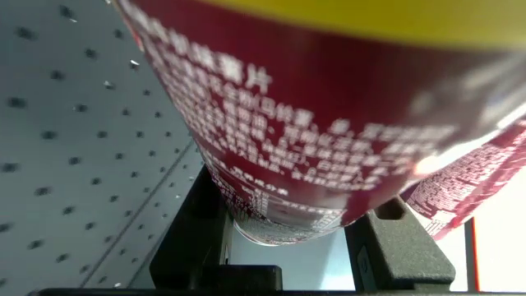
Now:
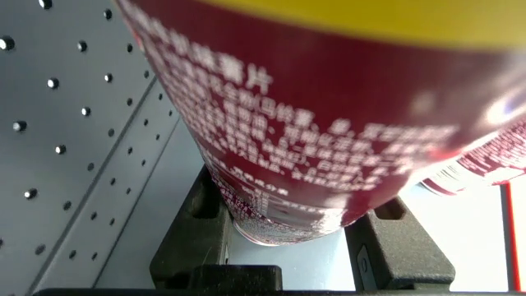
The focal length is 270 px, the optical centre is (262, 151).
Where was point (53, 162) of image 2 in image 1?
[128, 180]
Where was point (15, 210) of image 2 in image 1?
[104, 205]
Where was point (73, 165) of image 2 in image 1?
[137, 186]
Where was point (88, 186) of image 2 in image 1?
[142, 202]
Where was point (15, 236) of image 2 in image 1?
[99, 222]
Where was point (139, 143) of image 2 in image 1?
[177, 180]
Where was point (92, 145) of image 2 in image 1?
[150, 175]
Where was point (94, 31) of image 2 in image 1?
[164, 107]
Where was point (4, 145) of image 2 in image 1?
[110, 165]
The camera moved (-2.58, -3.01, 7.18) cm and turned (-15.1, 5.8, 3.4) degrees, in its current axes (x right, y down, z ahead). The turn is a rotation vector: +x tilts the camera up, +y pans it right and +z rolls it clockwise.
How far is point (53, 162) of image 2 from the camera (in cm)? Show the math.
Match in image 1: (128, 180)
Lens distortion: small
Corrected for the turn = (128, 180) rotated by (15.1, -5.8, -3.4) degrees = (91, 117)
Disparity in y = 117 - 162 = -45 px
Pixels from centre = 117 - 151 = -34 px
Depth = (focal length × move down - pixels from centre × move ahead) / disparity = (270 × (-3.01) - (-34) × 7.18) / (-45) = (-812.7 - (-244.12)) / (-45) = -568.58 / (-45) = 12.6 cm
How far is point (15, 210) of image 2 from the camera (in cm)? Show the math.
Match in image 1: (104, 205)
Lens distortion: small
Corrected for the turn = (104, 205) rotated by (15.1, -5.8, -3.4) degrees = (71, 145)
Disparity in y = 145 - 210 = -65 px
Pixels from centre = 145 - 151 = -6 px
Depth = (focal length × move down - pixels from centre × move ahead) / disparity = (270 × (-3.01) - (-6) × 7.18) / (-65) = (-812.7 - (-43.08)) / (-65) = -769.62 / (-65) = 11.8 cm
